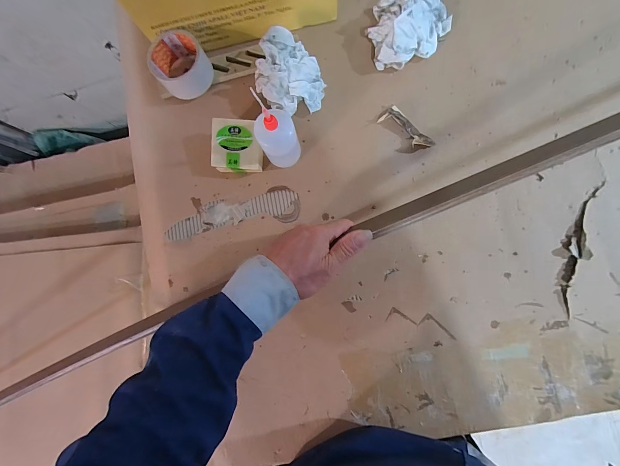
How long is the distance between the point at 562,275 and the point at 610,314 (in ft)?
0.252

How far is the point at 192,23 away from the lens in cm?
44.8

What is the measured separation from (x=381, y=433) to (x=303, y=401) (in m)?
0.115

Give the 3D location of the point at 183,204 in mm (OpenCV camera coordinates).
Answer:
(-207, -47, 467)

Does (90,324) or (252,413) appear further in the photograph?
(90,324)

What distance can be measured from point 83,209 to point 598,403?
143.4 centimetres

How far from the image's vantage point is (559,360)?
1.279 ft

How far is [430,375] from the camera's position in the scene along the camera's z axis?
40.3 centimetres

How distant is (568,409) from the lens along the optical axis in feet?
1.257

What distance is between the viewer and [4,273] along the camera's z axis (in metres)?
0.892

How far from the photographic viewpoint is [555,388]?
0.387m

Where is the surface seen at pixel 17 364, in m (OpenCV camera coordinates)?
(-0.852, 0.382, 0.834)

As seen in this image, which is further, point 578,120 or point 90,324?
point 90,324

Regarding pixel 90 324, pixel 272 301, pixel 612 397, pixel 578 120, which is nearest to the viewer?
pixel 272 301

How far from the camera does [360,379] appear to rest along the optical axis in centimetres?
41.3

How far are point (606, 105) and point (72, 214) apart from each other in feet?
4.755

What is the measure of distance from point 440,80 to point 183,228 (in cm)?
47.3

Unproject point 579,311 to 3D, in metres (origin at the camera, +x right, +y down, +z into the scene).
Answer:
(0.373, 0.109, 0.396)

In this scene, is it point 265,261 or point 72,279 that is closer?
point 265,261

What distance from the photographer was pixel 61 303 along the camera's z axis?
0.880m

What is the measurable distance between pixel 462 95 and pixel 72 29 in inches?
47.51

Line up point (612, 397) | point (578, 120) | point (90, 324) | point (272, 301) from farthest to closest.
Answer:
point (90, 324) → point (578, 120) → point (612, 397) → point (272, 301)

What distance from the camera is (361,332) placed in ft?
1.379
